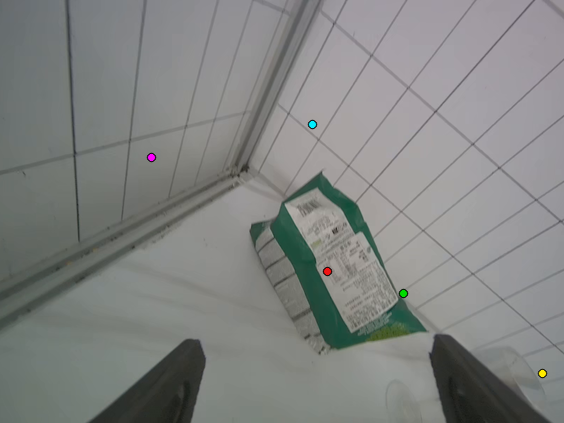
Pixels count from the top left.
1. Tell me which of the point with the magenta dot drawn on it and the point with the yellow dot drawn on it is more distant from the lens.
point with the yellow dot drawn on it
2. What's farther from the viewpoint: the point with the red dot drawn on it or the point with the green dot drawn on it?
point with the green dot drawn on it
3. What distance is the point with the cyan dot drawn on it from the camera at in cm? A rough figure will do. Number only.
46
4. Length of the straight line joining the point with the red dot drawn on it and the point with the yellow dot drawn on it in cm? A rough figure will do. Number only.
55
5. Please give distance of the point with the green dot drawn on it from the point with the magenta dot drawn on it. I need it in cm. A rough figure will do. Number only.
53
